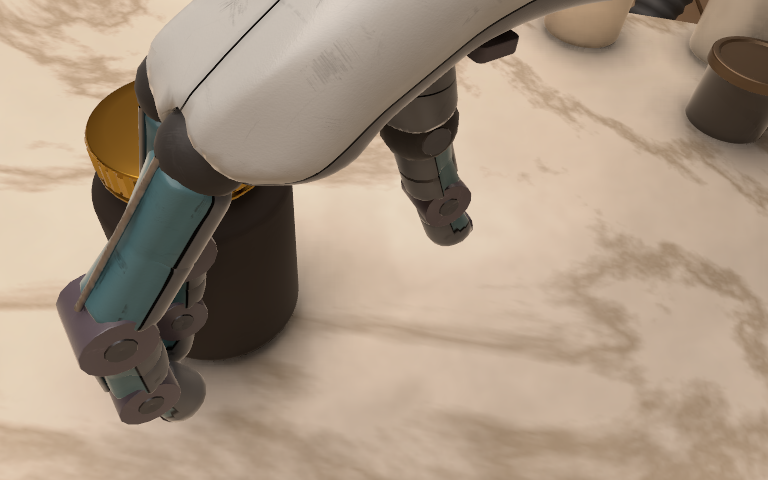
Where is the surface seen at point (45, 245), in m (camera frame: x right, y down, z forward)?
(-0.210, 0.003, 0.359)

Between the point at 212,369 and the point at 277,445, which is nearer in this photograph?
the point at 277,445

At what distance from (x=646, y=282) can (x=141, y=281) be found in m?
0.32

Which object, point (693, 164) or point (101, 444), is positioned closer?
point (101, 444)

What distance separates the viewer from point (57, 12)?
0.54 m

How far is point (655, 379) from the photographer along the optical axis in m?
0.33

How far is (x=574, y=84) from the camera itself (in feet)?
1.72

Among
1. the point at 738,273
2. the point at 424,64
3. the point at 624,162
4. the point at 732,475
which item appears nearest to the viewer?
the point at 424,64

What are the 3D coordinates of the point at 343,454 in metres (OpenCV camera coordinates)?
(-0.020, 0.107, 0.287)

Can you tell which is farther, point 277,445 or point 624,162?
point 624,162

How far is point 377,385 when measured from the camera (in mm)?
313

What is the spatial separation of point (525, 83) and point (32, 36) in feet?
1.44

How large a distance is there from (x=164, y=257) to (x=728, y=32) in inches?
22.41

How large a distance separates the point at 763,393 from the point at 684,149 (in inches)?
8.60

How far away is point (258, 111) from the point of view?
129 millimetres

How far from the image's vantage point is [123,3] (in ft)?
1.83

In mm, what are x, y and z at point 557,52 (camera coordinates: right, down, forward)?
(168, -181, 558)

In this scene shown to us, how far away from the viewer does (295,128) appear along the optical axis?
130mm

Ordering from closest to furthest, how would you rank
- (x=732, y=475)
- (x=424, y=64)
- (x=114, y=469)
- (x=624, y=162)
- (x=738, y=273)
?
(x=424, y=64), (x=114, y=469), (x=732, y=475), (x=738, y=273), (x=624, y=162)

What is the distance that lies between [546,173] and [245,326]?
260 mm

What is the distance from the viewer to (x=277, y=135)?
13.1cm

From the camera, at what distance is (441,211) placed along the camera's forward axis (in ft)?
0.81

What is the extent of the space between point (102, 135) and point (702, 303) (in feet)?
1.16
